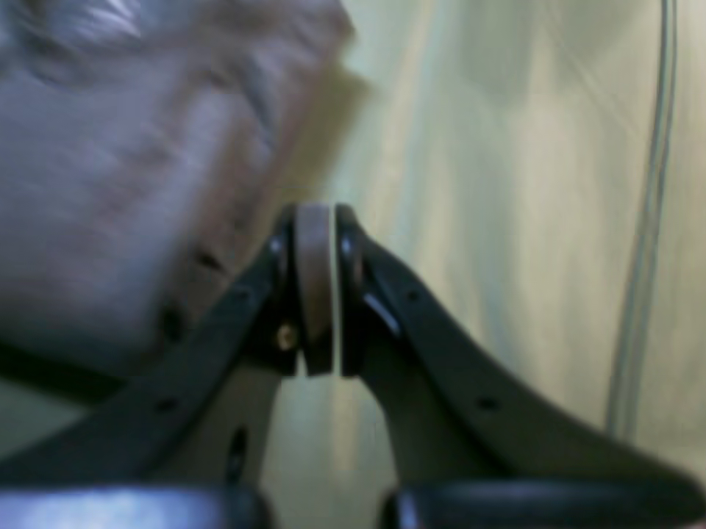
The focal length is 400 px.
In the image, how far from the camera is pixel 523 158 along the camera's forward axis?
224mm

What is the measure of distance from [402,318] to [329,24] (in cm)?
18.0

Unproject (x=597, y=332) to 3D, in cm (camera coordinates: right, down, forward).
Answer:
(11.8, 3.3, 20.2)

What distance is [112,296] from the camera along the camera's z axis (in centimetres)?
15.4

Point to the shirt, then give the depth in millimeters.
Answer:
[79, 206], 162 millimeters

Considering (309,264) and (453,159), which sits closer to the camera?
(309,264)

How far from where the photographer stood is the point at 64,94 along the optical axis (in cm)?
17.6

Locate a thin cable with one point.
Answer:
(644, 257)

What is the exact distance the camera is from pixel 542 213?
21.6 centimetres

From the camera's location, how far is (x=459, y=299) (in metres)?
0.204

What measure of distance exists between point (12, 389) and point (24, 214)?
91 mm

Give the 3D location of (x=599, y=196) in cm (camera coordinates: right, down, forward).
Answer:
(13.0, -3.6, 22.0)

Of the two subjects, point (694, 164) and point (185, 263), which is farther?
point (694, 164)

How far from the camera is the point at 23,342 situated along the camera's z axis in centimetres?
16.1

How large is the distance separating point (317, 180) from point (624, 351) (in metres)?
0.174

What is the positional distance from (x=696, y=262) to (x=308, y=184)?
203 millimetres

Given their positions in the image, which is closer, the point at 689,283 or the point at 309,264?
the point at 309,264

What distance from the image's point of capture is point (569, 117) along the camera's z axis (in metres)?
0.231

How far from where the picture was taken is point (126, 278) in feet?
0.510
